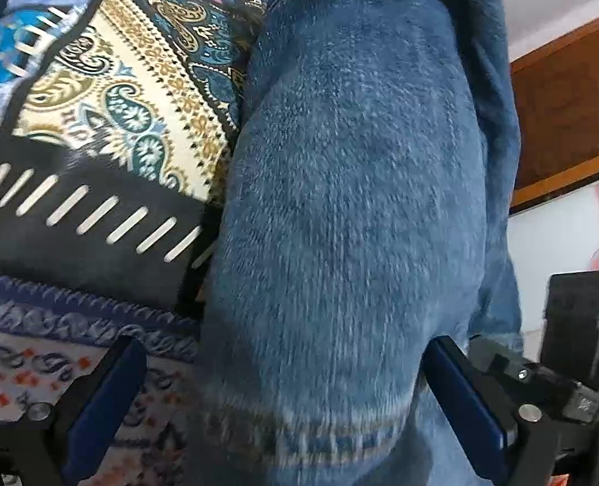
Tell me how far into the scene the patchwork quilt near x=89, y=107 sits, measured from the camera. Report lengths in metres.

0.090m from the camera.

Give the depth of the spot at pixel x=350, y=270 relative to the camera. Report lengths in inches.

Around 3.1in.

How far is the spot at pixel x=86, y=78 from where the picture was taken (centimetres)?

9.2cm from the camera.

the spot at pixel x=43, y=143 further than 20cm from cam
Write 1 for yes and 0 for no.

0

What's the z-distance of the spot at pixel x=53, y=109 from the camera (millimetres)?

82mm from the camera.

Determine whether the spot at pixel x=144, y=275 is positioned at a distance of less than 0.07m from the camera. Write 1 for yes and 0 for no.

0

